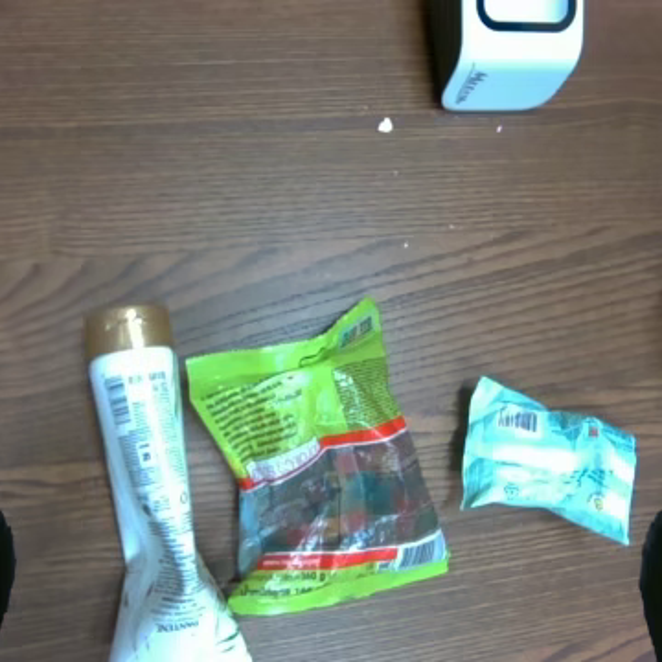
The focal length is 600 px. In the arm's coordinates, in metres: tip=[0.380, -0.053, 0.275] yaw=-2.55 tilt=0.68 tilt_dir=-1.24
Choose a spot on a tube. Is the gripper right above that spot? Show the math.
Tube: pixel (175, 622)
Spot straight below the gripper: (222, 473)
Gap right in the image ≈ -0.023 m
Gap up in the image ≈ -0.071 m
Image right, in the arm's axes = (cos(yaw), sin(yaw)) = (cos(-2.55), sin(-2.55)) = (-0.830, -0.558)
Image up, in the arm's axes = (-sin(yaw), cos(yaw)) = (0.558, -0.830)
Move = gap right * image right + gap up * image up = -0.023 * (-0.830, -0.558) + (-0.071) * (0.558, -0.830) = (-0.021, 0.072) m
Goal = tip + move = (0.380, -0.053) + (-0.021, 0.072) = (0.359, 0.019) m
Distance to move = sqrt((-0.021)^2 + 0.072^2) = 0.075 m
Lined up (within 0.02 m)? 0.075 >= 0.02, so no
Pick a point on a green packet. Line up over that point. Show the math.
Green packet: pixel (342, 539)
Spot straight below the gripper: (222, 473)
Gap right in the image ≈ 0.069 m
Gap up in the image ≈ -0.035 m
Image right, in the arm's axes = (cos(yaw), sin(yaw)) = (cos(-2.55), sin(-2.55)) = (-0.830, -0.558)
Image up, in the arm's axes = (-sin(yaw), cos(yaw)) = (0.558, -0.830)
Move = gap right * image right + gap up * image up = 0.069 * (-0.830, -0.558) + (-0.035) * (0.558, -0.830) = (-0.077, -0.009) m
Goal = tip + move = (0.380, -0.053) + (-0.077, -0.009) = (0.303, -0.062) m
Distance to move = sqrt((-0.077)^2 + (-0.009)^2) = 0.078 m
Lined up already (within 0.02 m)? 0.078 >= 0.02, so no
